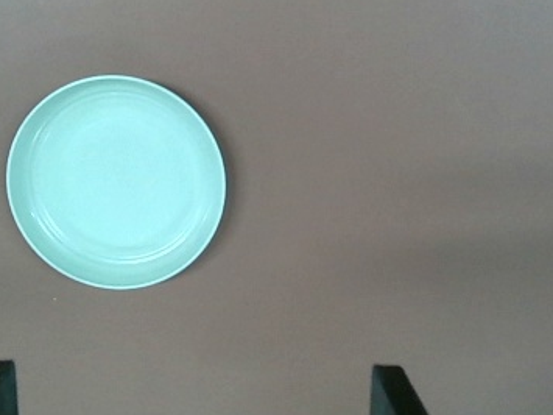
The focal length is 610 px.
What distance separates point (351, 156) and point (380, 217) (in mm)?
66

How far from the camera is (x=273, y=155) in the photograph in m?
0.560

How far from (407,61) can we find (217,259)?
256 mm

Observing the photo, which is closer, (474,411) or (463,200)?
(463,200)

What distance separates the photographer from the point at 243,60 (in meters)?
0.535

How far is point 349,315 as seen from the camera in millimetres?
606

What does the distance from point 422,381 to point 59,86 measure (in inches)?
17.93

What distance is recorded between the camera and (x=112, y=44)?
52.7 centimetres

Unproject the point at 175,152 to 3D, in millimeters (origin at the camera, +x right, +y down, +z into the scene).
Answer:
(-94, -52, 551)

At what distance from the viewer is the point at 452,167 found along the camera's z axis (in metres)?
0.569

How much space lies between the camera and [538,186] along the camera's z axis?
0.577 meters

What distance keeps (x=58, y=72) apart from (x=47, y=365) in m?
0.296

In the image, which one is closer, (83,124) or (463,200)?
(83,124)

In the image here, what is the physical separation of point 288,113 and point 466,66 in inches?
6.49

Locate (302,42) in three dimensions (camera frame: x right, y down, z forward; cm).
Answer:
(2.3, -14.8, 53.3)

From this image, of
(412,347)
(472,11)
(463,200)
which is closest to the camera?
(472,11)

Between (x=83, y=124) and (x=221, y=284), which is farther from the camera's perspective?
(x=221, y=284)

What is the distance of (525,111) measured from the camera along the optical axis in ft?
1.828

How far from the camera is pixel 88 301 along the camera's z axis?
0.594 m

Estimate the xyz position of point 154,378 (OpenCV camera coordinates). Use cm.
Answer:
(-12.4, 17.2, 61.8)

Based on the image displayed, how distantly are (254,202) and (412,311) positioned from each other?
0.189 meters

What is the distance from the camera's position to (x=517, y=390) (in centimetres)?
63.3

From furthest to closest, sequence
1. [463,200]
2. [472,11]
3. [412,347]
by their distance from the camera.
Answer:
[412,347] > [463,200] > [472,11]
